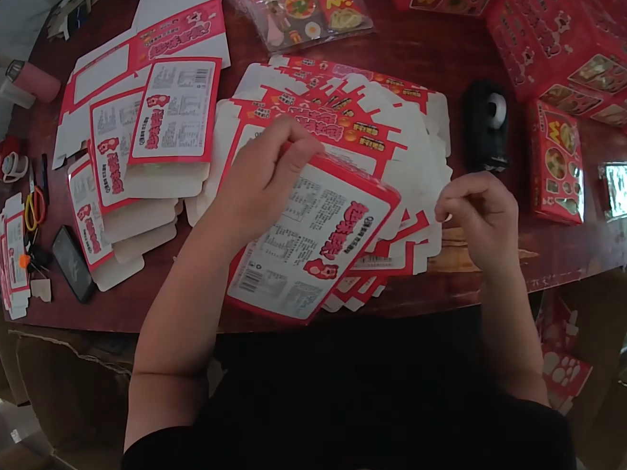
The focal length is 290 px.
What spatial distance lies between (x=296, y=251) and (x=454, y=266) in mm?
259

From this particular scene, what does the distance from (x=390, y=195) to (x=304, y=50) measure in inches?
13.96

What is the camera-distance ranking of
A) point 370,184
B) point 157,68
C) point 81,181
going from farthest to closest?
1. point 81,181
2. point 157,68
3. point 370,184

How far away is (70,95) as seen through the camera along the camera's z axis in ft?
1.510

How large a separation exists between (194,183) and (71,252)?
34.5cm

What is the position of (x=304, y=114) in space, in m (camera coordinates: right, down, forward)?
(-0.011, -0.159, 0.362)

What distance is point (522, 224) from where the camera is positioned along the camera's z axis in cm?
44.8

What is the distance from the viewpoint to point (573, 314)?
728mm

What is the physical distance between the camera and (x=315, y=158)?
0.244 meters

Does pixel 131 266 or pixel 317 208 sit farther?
pixel 131 266

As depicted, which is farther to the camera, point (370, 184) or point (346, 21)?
point (346, 21)

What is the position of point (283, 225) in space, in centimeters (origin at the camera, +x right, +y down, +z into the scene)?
(-2.9, -1.0, 28.2)

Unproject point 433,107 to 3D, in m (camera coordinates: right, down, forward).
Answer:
(0.196, -0.210, 0.419)

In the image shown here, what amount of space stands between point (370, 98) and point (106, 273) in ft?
1.668

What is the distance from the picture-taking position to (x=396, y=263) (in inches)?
15.02

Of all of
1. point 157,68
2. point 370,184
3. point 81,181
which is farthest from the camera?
point 81,181

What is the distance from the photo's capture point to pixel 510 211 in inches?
8.61

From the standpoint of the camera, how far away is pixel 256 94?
379 mm

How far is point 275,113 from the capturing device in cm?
36.7

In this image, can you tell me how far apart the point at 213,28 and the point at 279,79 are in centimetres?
20.0

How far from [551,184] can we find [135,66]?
81.1 centimetres

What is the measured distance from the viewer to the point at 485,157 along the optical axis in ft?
1.230

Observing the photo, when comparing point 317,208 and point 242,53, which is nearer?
point 317,208
